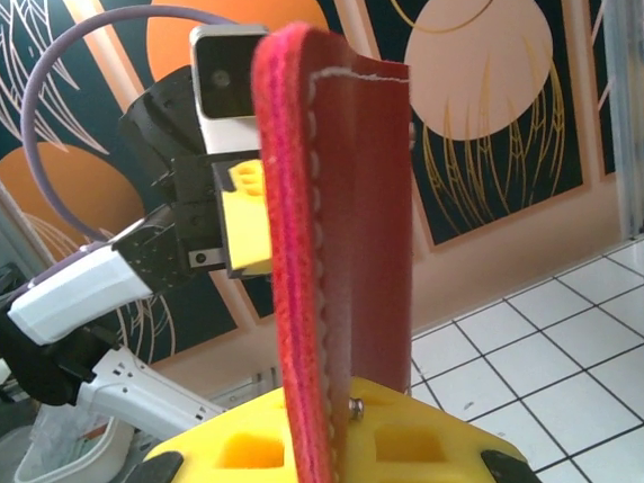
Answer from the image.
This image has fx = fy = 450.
I want to know how far the spot at (467, 23) is from the camera. Measure in cm. Digits only. -> 69.4
Please report the distance between the lens and the spot at (354, 422). Measure in cm. Digits only. -> 7.1
the spot at (618, 175) or the spot at (456, 444) nearer to camera -> spot at (456, 444)
What is the Euclidean distance between the spot at (456, 444) and the spot at (618, 175) in cm? Digits only. -> 96.2
Is the spot at (141, 457) or is the spot at (365, 417) the farther one from the camera? -> spot at (141, 457)
